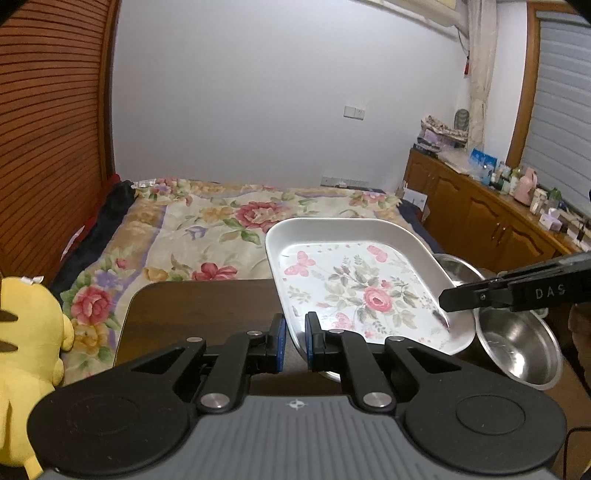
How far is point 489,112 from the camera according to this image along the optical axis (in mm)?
1577

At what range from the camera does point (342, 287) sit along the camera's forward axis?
0.21 metres

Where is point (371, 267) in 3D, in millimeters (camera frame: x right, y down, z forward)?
(63, 8, 237)

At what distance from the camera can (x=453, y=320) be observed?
0.21 meters

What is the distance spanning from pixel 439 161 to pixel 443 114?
0.61 m

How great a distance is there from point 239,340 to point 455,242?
1.91 metres

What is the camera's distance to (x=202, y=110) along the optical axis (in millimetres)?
1654

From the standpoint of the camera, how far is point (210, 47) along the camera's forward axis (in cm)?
139.6

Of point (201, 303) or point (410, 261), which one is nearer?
point (410, 261)

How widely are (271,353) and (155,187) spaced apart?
124.2 centimetres

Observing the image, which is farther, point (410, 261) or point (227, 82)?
point (227, 82)

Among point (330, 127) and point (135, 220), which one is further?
point (330, 127)

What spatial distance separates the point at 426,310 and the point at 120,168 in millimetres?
2243

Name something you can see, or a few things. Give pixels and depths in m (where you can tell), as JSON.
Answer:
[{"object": "floral tray", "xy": [355, 288], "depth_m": 0.215}, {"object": "yellow plush toy", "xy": [26, 355]}]

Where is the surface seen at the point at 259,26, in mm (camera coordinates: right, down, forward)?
(-271, -1577, 1372)

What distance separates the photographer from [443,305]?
0.21 m

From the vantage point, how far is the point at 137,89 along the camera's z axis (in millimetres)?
1430

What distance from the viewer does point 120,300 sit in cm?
59.2
